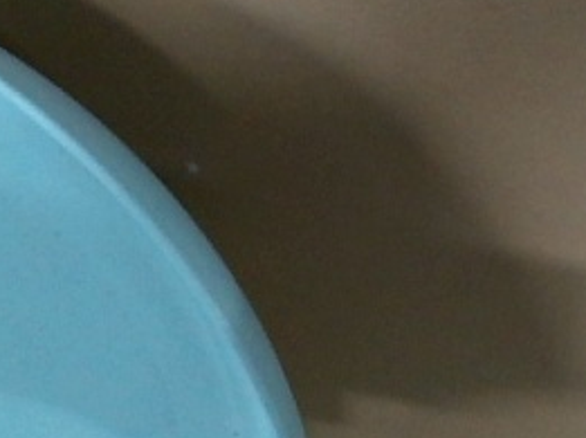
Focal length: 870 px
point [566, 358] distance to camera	0.169 m
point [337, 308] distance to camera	0.184 m
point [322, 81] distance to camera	0.159 m
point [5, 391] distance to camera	0.208 m
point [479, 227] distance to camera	0.162 m
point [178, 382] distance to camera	0.184 m
